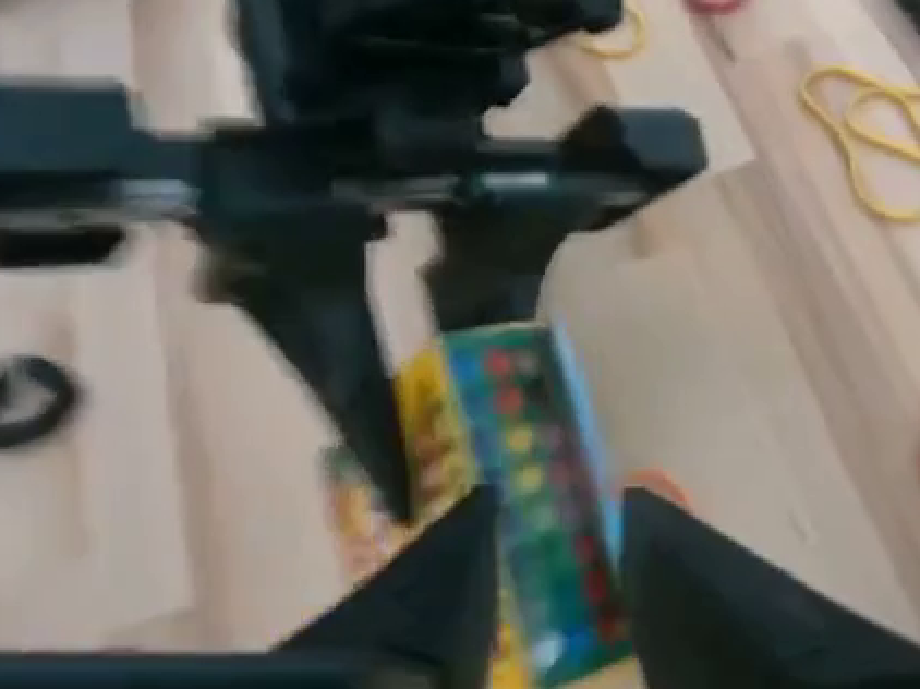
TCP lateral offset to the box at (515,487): 0.8 centimetres to the left.
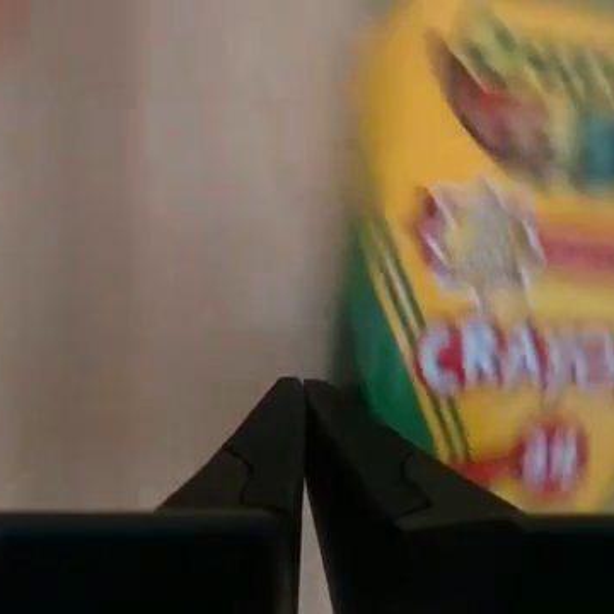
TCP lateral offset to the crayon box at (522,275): 4.1 centimetres to the right.
